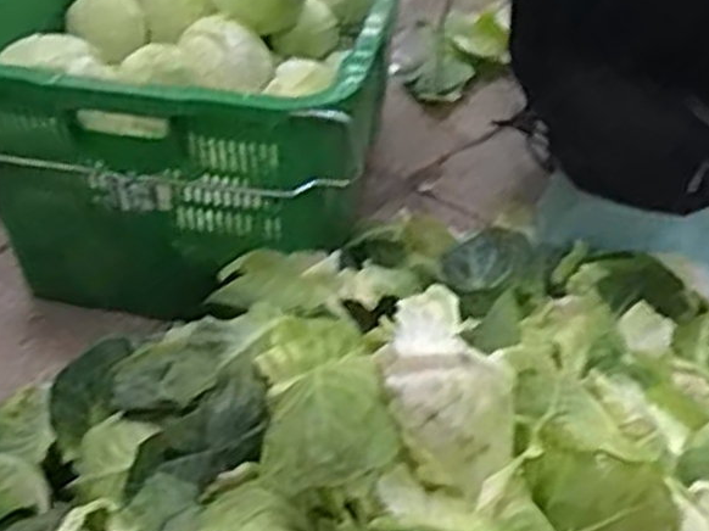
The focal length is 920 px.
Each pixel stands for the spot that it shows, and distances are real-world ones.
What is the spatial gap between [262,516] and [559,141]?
63.0cm

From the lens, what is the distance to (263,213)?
3.374ft

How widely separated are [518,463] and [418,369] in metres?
0.097

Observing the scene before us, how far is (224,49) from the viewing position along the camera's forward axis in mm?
1118

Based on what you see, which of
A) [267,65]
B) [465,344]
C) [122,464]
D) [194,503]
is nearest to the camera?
[465,344]

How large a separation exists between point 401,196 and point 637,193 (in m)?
0.445

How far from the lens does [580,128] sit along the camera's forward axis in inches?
41.55

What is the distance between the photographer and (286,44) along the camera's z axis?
1.306 m

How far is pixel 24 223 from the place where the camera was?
3.580 ft

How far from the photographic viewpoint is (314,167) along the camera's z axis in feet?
3.224

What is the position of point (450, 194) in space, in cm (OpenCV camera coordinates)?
(14.8, -11.0, 143.4)

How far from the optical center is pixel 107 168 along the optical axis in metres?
1.006

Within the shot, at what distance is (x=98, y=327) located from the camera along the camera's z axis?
113.5 centimetres

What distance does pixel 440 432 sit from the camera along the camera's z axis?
615 millimetres

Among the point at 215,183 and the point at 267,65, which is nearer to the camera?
the point at 215,183

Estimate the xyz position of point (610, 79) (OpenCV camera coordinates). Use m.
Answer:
(0.279, -0.202, 1.014)

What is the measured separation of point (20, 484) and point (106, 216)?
1.121ft

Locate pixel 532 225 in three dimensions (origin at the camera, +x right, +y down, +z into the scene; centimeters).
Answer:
(24.7, -5.4, 128.1)

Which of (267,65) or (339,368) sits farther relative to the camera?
(267,65)

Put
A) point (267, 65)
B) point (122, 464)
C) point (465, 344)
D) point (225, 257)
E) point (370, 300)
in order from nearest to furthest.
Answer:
1. point (465, 344)
2. point (122, 464)
3. point (370, 300)
4. point (225, 257)
5. point (267, 65)

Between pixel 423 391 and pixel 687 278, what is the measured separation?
0.609m

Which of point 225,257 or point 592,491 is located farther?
point 225,257

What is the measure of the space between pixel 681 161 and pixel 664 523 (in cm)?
48.8
